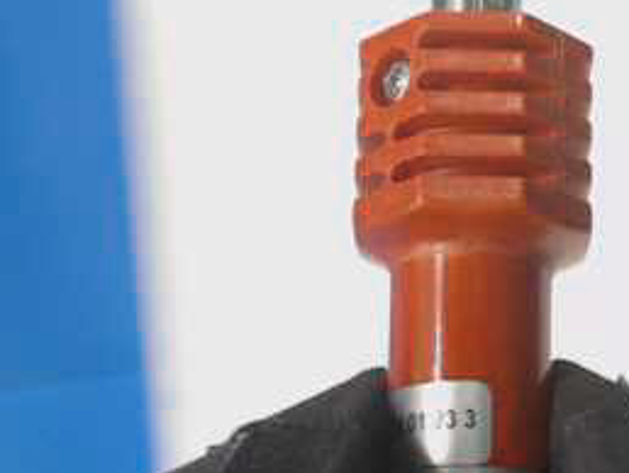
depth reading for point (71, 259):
27.3 cm.
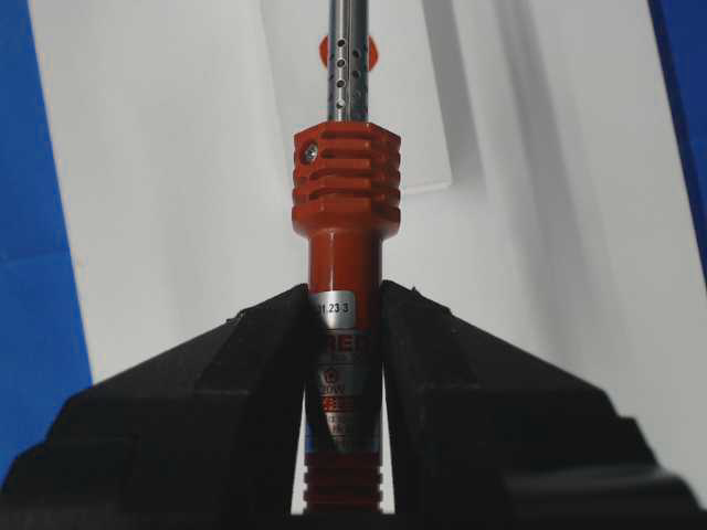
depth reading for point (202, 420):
7.9 cm.
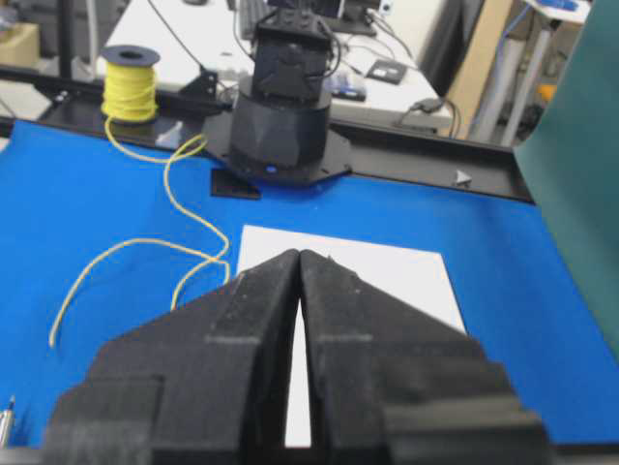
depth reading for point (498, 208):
80.0 cm.
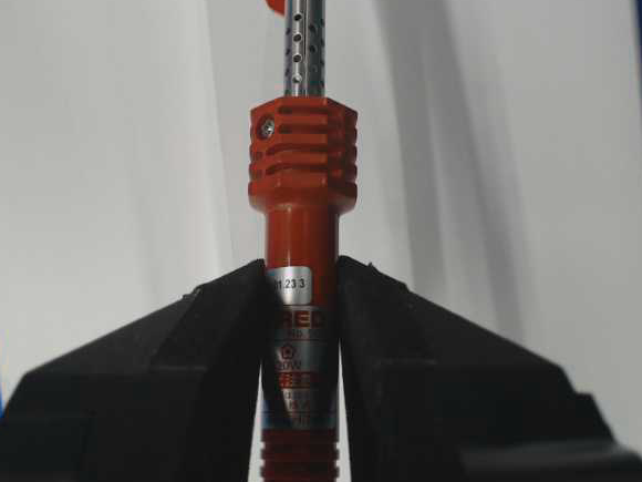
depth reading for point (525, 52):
24.2 cm.
